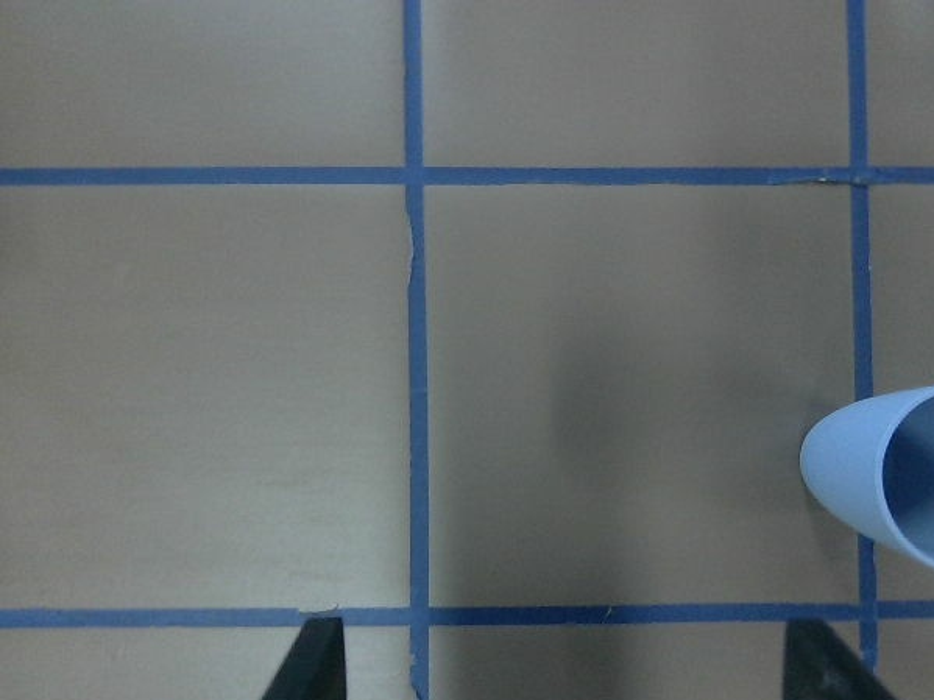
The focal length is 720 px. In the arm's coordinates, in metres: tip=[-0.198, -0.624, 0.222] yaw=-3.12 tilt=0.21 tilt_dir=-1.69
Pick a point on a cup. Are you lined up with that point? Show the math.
Cup: at (898, 463)
Going straight down, the gripper lands at: (519, 527)
Gap right in the image ≈ 0.203 m
Gap up in the image ≈ 0.029 m
Image right, in the arm's axes = (cos(yaw), sin(yaw)) = (cos(-3.12), sin(-3.12)) = (-1.000, -0.022)
Image up, in the arm's axes = (-sin(yaw), cos(yaw)) = (0.022, -1.000)
Move = gap right × image right + gap up × image up = 0.203 × (-1.000, -0.022) + 0.029 × (0.022, -1.000) = (-0.202, -0.033) m
New position = tip + move = (-0.198, -0.624) + (-0.202, -0.033) = (-0.400, -0.657) m
Length of the move = √((-0.202)² + (-0.033)²) = 0.205 m
Lined up (within 0.02 m)? 0.205 ≥ 0.02, so no
